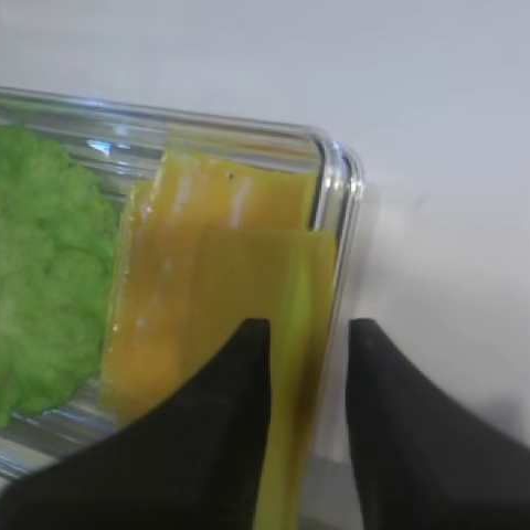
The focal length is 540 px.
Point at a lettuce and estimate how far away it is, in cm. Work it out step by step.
Location: (35, 225)
Edge pixels: (35, 136), (35, 413)
Span in pixels = 413 - 136 = 277 px
Real span ≈ 10.6 cm
Depth = focal length × real span / span in pixels = 540 × 10.6 / 277 = 20.7 cm
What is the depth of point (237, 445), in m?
0.077
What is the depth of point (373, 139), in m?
0.196
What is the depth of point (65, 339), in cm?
20.5
